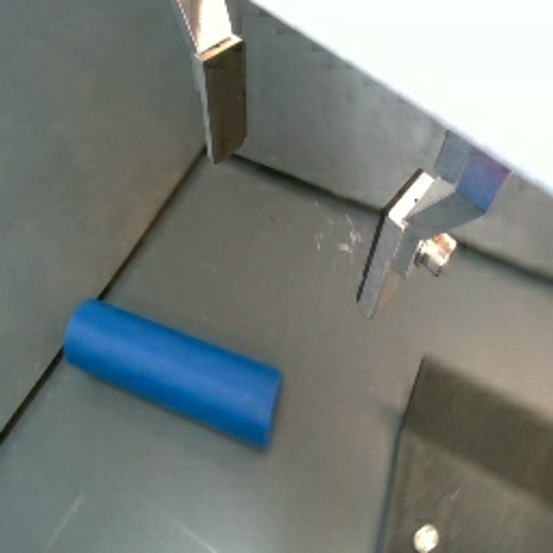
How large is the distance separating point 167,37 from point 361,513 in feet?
1.209

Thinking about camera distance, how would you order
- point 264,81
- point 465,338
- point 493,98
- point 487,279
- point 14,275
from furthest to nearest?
point 264,81
point 487,279
point 465,338
point 14,275
point 493,98

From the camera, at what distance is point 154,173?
328mm

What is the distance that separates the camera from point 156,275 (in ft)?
0.990

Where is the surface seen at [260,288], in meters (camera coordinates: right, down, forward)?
(-0.008, 0.006, 0.293)

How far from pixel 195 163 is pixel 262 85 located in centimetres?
9.5

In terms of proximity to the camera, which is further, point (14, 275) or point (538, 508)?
point (14, 275)

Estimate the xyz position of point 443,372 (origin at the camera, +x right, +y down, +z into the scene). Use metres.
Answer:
(0.111, 0.045, 0.215)

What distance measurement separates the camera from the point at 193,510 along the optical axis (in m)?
0.214

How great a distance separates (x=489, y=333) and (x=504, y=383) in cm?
3.2

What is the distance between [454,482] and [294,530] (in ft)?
0.340

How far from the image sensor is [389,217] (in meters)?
0.110

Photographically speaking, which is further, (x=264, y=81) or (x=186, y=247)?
(x=264, y=81)

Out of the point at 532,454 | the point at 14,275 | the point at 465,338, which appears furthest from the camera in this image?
the point at 465,338

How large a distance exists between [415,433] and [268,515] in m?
0.105

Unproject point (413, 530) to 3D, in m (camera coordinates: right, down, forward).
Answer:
(0.086, 0.113, 0.201)

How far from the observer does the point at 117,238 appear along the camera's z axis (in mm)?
298

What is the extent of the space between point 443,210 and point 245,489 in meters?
0.181

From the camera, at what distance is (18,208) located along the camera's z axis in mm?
249

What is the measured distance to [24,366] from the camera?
24.4 centimetres

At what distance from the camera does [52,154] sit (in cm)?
26.7

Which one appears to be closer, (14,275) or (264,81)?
(14,275)

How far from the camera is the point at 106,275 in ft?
0.949
